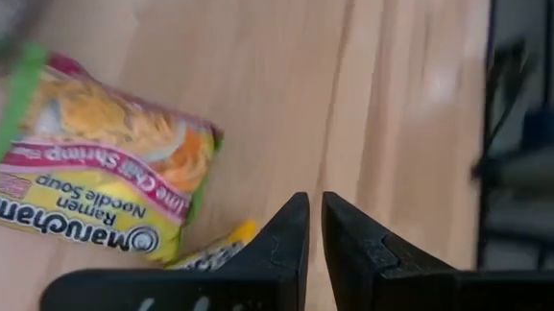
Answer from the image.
Out of the point at (224, 178) and the point at (186, 193), the one further from the camera is the point at (224, 178).
Looking through the camera, the point at (176, 297) is about 4 cm away.
Between the point at (307, 158) and the point at (433, 220), the one that comes first in depth is the point at (307, 158).
The image puts the point at (252, 25) at a depth of 30 cm.
The point at (169, 39) has a depth from the camera of 27 cm.
A straight line from the point at (307, 158) to the point at (169, 39) would be 16 cm long.
